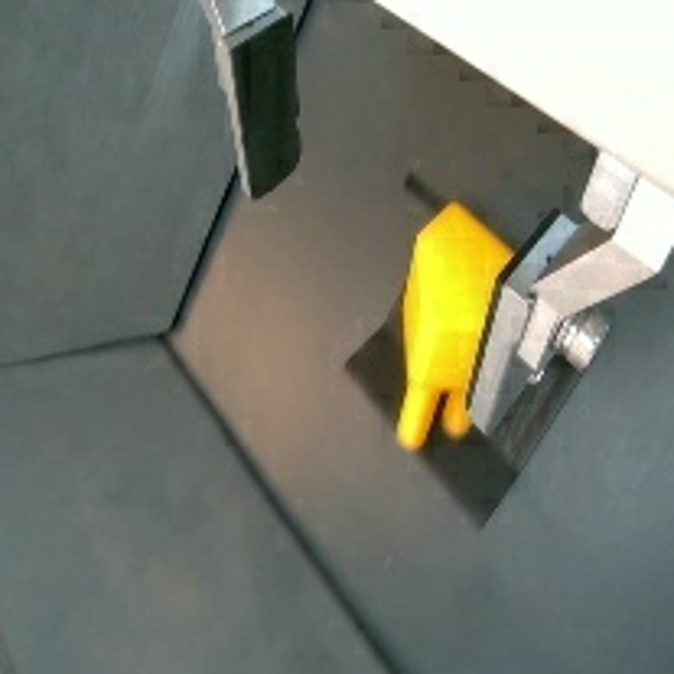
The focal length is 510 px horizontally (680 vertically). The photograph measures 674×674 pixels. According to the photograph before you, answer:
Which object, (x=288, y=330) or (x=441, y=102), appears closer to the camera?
(x=441, y=102)

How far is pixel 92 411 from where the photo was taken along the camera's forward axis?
45.0cm

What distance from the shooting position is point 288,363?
0.42 metres

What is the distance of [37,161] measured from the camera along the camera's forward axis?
0.42m

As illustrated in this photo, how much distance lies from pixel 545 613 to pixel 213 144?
14.23 inches

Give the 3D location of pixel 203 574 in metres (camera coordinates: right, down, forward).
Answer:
(-0.103, 0.138, 0.388)

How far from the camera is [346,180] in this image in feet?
1.28

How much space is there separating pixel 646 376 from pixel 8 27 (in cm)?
47.6

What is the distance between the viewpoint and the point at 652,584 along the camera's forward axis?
0.941ft

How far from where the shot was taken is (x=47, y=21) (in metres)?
0.39

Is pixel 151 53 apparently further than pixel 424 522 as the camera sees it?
Yes

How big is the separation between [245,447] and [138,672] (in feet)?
0.49

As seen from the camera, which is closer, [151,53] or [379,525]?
[379,525]

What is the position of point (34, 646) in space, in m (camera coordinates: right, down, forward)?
(-0.222, 0.170, 0.365)

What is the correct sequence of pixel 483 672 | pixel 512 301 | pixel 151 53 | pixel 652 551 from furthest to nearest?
pixel 151 53 → pixel 483 672 → pixel 652 551 → pixel 512 301

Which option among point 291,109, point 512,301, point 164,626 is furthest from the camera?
point 164,626

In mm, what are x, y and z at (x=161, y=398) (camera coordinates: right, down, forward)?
(-157, 42, 456)

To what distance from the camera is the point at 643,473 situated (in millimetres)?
290

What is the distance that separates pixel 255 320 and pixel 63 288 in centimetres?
17.6

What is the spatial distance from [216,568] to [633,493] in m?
0.29

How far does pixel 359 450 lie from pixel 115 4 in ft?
1.02

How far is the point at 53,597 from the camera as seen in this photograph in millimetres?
380

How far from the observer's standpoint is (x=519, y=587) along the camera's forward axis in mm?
324
